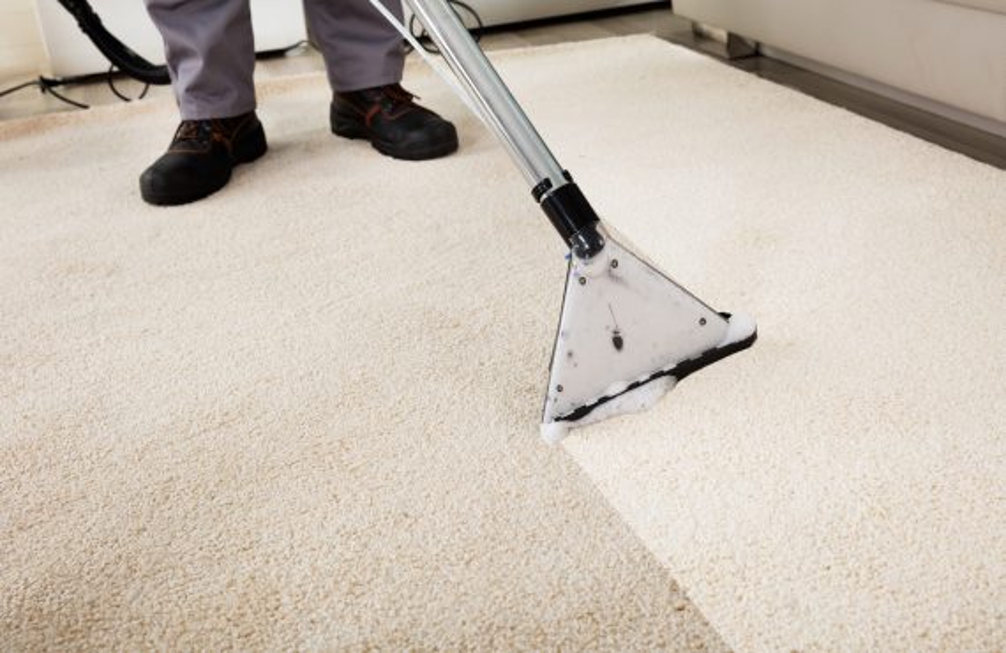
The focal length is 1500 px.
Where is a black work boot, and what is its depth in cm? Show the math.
Location: (392, 124)
Edges: (332, 103), (456, 143)
Size in pixels = sqrt((456 - 332)^2 + (143 - 103)^2) = 130 px
Physical size ≈ 23.6 cm
Depth = focal length * physical size / size in pixels = 1500 * 23.6 / 130 = 272.3 cm
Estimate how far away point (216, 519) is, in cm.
178.4
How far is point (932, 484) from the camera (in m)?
1.752
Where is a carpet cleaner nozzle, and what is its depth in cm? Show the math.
Location: (629, 339)
Edges: (546, 394), (698, 299)
Size in pixels = sqrt((698 - 546)^2 + (394 - 299)^2) = 179 px
Physical size ≈ 22.3 cm
Depth = focal length * physical size / size in pixels = 1500 * 22.3 / 179 = 186.9 cm
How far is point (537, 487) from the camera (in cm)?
178.8
